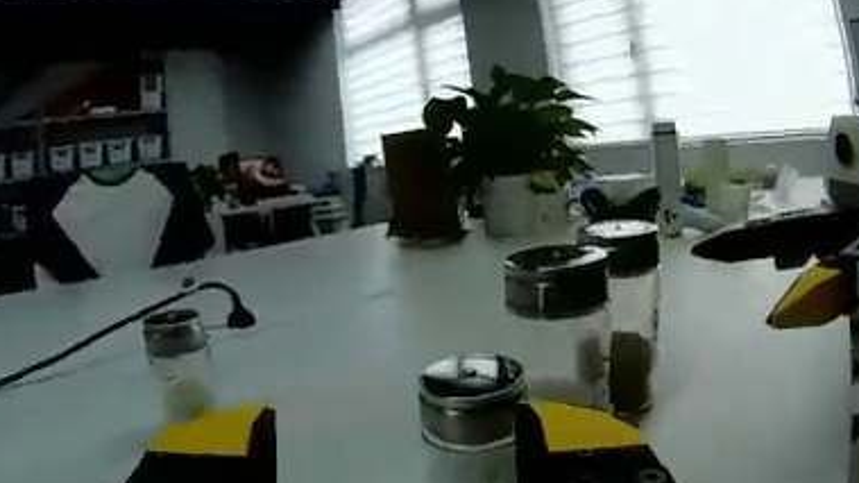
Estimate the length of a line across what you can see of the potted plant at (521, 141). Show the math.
Physical size: about 33.4 cm
Opposite edges: (490, 84), (564, 219)
Size in the image = sqrt((564 - 490)^2 + (219 - 84)^2) = 154 px
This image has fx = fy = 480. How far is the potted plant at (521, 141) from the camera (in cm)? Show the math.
Depth = focal length * physical size / size in the image = 480 * 33.4 / 154 = 104.1 cm
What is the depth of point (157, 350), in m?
0.277
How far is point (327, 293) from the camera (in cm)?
68.0
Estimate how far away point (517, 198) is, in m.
0.951
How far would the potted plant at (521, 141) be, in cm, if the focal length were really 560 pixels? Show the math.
Depth = focal length * physical size / size in the image = 560 * 33.4 / 154 = 121.5 cm
